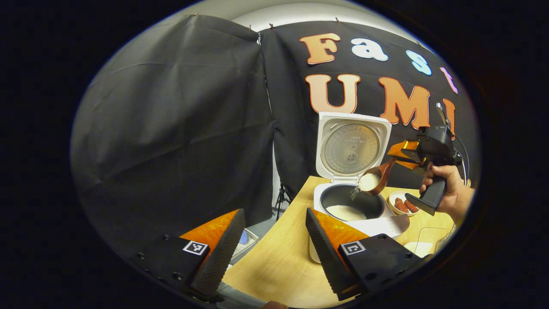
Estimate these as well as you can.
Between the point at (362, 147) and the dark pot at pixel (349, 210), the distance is 26.5 centimeters.
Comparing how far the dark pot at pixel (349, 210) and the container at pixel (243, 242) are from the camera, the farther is the container.
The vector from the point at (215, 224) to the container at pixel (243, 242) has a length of 115.6 centimeters.
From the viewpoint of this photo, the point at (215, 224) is 10.6 centimeters away.
